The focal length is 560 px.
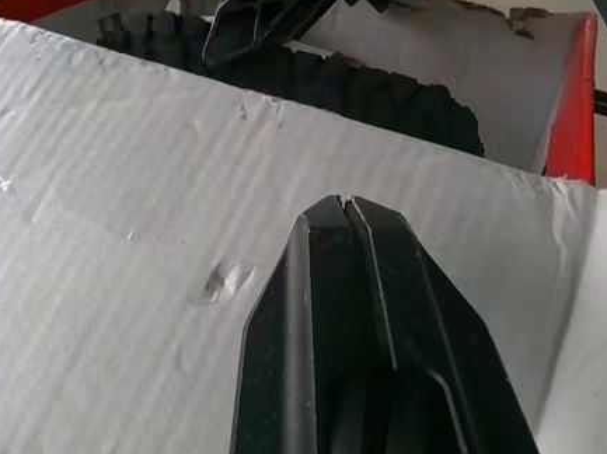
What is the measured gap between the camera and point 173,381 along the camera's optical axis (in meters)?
0.104

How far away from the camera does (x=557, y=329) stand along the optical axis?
10.5 centimetres

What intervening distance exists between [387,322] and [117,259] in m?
0.072

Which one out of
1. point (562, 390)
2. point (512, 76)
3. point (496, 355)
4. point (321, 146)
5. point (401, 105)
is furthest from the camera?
point (512, 76)

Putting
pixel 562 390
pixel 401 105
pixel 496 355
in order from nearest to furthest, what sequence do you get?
pixel 496 355
pixel 562 390
pixel 401 105

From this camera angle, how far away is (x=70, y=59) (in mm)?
144

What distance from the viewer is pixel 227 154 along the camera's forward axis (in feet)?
0.415

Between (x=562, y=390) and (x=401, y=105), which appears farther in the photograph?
(x=401, y=105)

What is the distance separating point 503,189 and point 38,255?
0.100 m

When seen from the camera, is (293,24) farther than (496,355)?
Yes

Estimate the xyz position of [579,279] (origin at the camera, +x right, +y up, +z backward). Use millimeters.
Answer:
(53, -10, -108)

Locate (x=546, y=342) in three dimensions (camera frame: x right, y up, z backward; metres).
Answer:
(0.045, -0.021, -0.104)

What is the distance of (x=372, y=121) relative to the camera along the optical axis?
162mm

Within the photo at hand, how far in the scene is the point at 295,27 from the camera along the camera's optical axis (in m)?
0.179

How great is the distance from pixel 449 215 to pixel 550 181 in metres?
0.023

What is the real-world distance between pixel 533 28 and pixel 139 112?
0.485 feet

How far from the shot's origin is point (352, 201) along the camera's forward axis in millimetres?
90

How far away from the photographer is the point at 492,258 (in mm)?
113

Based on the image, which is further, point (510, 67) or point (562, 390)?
point (510, 67)

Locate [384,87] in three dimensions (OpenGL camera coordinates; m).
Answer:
(0.025, 0.043, -0.168)

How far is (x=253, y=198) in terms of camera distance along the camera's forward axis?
0.124 m

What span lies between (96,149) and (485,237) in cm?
9.0
